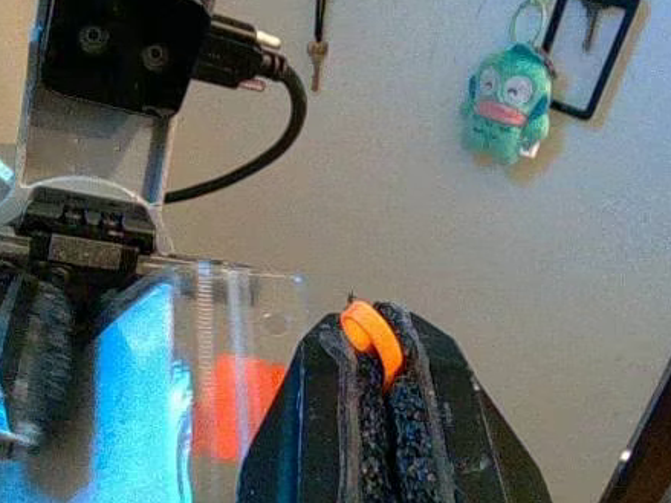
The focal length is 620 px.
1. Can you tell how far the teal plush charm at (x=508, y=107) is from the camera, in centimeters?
Somewhere near 53 cm.
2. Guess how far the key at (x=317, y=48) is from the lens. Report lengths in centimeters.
Looks like 62 cm.
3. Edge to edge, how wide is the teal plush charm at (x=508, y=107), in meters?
0.07 m
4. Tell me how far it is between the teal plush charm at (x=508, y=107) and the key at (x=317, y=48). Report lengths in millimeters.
They're about 200 mm apart.
